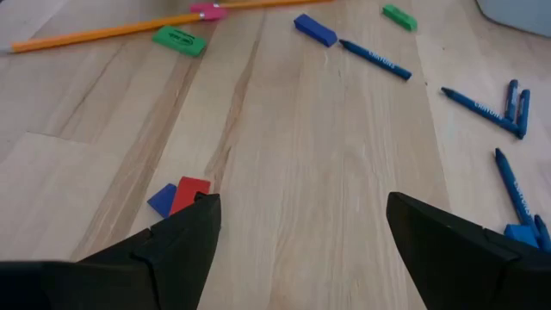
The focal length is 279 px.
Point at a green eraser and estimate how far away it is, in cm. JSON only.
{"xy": [179, 39], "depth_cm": 25.9}
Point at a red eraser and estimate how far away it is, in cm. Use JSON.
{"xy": [191, 193], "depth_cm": 18.0}
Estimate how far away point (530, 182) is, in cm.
26.0
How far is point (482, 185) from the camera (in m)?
0.247
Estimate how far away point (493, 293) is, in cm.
6.0
